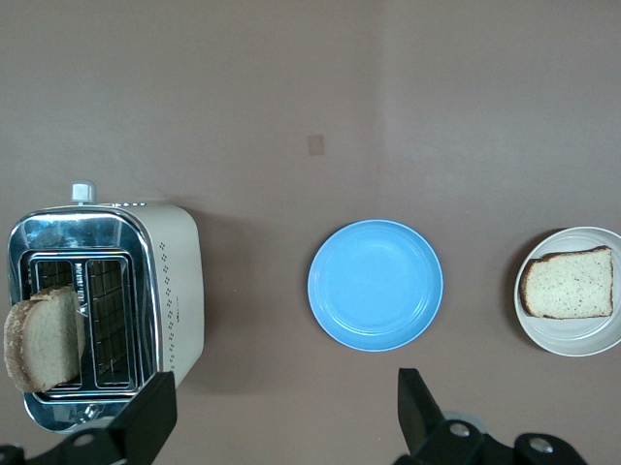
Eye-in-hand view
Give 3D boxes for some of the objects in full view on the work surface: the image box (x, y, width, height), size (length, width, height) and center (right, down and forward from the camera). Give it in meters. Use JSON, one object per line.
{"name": "blue plate", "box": [308, 219, 135, 133], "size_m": [0.194, 0.192, 0.018], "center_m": [0.096, 0.079, 0.563]}

